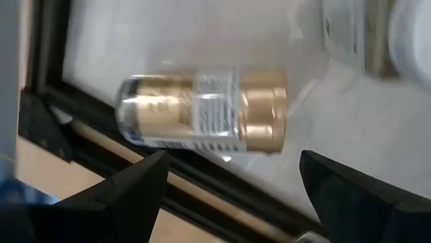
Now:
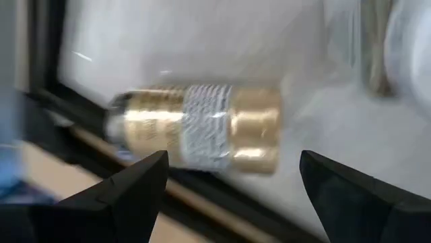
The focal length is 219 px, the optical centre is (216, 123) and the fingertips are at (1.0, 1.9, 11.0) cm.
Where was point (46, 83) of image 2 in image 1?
[50, 80]
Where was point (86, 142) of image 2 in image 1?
[88, 137]
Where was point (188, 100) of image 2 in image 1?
[197, 81]
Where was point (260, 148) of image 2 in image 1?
[269, 126]
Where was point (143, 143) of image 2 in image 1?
[154, 126]
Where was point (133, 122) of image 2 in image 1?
[143, 106]
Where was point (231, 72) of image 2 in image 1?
[232, 61]
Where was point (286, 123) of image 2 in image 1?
[289, 107]
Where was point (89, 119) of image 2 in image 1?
[92, 113]
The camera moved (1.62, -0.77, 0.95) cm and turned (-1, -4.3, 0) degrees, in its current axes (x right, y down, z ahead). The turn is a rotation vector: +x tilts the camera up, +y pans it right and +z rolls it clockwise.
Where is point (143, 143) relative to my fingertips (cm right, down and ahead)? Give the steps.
In image 1: (154, 126)
Lens distortion: small
Corrected for the turn = (154, 126) rotated by (1, 4.3, 0) degrees = (171, 122)
Parallax in x = 171 - 143 = 28 px
Pixels from centre = 171 - 216 = -45 px
Depth = (focal length * move right - pixels from centre * move ahead) / parallax = (219 * 1.62 - (-45) * 0.95) / 28 = (354.78 - (-42.75)) / 28 = 397.53 / 28 = 14.2 cm
Right of the camera = (x - centre x) * depth / focal length = (143 - 216) * 14.2 / 219 = -4.7 cm
Down from the camera = (y - centre y) * depth / focal length = (143 - 123) * 14.2 / 219 = 1.3 cm
From the fingertips = (right, down, depth) - fingertips = (-4.7, 1.3, 14.2) - (1.0, 1.9, 11.0) = (-5.7, -0.6, 3.2) cm
Between the fingers? no
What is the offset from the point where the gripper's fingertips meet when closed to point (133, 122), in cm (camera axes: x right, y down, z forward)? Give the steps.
In image 1: (143, 106)
Lens distortion: small
Corrected for the turn = (143, 106) rotated by (1, 4.3, 0) degrees = (161, 103)
Parallax in x = 161 - 133 = 28 px
Pixels from centre = 161 - 216 = -55 px
Depth = (focal length * move right - pixels from centre * move ahead) / parallax = (219 * 1.62 - (-55) * 0.95) / 28 = (354.78 - (-52.25)) / 28 = 407.03 / 28 = 14.5 cm
Right of the camera = (x - centre x) * depth / focal length = (133 - 216) * 14.5 / 219 = -5.5 cm
Down from the camera = (y - centre y) * depth / focal length = (122 - 123) * 14.5 / 219 = -0.1 cm
From the fingertips = (right, down, depth) - fingertips = (-5.5, -0.1, 14.5) - (1.0, 1.9, 11.0) = (-6.5, -2.0, 3.5) cm
Between the fingers? no
